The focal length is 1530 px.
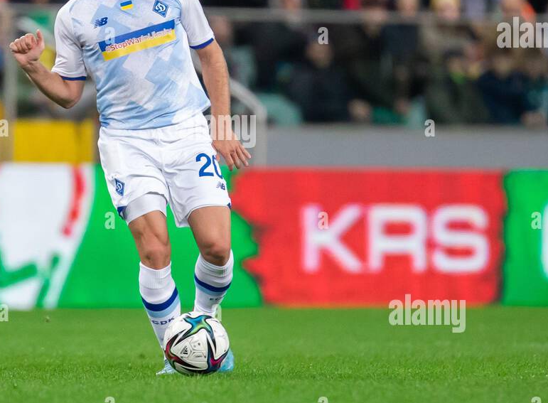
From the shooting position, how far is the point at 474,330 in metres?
11.4

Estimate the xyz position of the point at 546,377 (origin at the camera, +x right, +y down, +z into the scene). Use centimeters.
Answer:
(142, 92, 803)

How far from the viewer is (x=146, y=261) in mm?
7894

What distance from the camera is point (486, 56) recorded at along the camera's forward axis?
14750 mm

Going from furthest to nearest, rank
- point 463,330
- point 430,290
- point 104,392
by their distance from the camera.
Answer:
point 430,290, point 463,330, point 104,392

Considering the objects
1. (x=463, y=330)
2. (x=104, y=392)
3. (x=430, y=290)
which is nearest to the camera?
(x=104, y=392)

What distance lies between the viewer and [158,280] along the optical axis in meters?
7.86

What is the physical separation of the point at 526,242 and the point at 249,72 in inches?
118

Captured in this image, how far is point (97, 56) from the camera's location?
7923mm

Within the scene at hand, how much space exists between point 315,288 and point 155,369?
5.64 meters

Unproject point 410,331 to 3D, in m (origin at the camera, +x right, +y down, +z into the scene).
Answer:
(1.02, 0.97, 11.50)

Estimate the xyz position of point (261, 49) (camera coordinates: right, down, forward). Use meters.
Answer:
(-0.11, -1.42, 14.26)

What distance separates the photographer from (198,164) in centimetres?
795

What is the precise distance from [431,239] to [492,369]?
5558mm

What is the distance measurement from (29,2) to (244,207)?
2981 mm

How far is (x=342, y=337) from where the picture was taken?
10.8 m

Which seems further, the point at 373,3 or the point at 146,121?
the point at 373,3

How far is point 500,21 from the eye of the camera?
582 inches

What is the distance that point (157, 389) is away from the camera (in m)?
7.27

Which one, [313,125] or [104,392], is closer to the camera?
[104,392]

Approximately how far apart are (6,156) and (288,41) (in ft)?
9.36

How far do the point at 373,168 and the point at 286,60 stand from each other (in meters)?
1.35

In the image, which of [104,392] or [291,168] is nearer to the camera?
[104,392]
